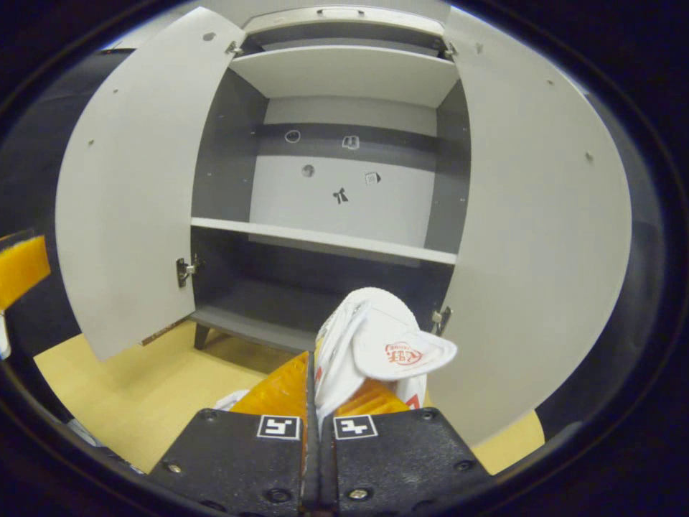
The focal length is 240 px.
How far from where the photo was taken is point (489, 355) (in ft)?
0.581

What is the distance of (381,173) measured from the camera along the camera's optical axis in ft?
1.837

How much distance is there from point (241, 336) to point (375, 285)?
37.0 centimetres

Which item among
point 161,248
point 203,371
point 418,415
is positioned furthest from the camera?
point 203,371

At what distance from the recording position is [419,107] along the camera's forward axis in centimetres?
49.3

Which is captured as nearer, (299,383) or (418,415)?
(418,415)

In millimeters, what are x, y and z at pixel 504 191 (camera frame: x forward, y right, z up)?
(197, 178, 82)

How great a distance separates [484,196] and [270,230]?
1.014ft

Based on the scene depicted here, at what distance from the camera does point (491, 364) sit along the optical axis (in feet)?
0.551

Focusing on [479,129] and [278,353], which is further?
[278,353]

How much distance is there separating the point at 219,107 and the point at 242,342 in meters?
0.600

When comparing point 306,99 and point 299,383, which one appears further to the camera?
point 306,99

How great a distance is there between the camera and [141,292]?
0.781ft

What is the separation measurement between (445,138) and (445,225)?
0.766 ft

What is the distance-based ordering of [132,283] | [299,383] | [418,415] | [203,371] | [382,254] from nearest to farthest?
[418,415]
[299,383]
[132,283]
[203,371]
[382,254]

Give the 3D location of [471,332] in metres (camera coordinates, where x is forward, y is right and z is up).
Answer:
(0.227, 0.150, -0.094)

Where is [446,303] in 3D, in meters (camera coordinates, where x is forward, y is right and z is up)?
(0.311, 0.152, -0.073)

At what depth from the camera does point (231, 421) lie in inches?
2.04

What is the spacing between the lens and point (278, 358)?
1.465 feet

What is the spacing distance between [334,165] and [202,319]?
0.519m

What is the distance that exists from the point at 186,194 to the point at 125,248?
6.24 inches

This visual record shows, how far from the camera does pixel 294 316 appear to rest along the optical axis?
1.437ft

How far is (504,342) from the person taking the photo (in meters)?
0.162
